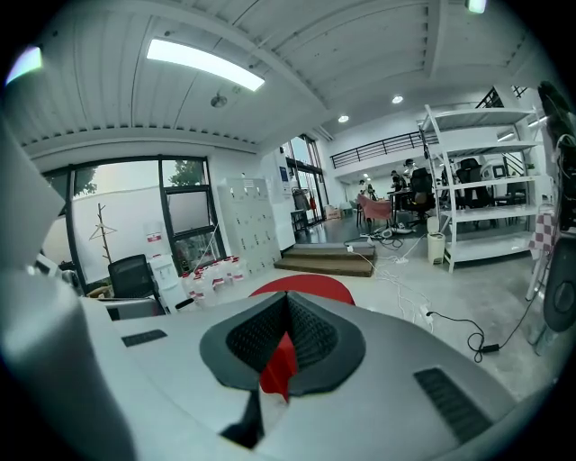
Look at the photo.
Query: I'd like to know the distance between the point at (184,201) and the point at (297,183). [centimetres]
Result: ~363.5 centimetres
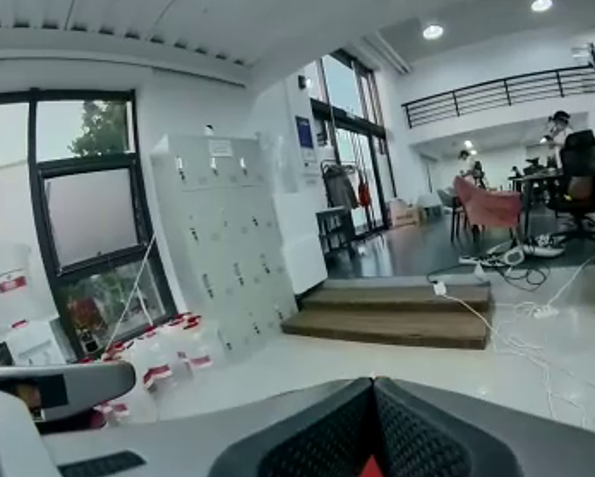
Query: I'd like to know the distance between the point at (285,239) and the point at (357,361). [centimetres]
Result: ~136.3 centimetres
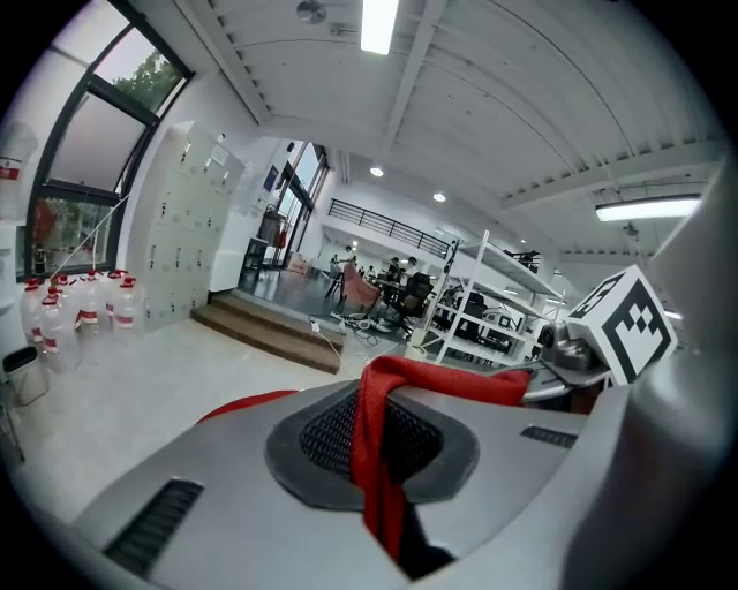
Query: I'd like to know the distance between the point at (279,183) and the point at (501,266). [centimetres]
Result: ~472.0 centimetres
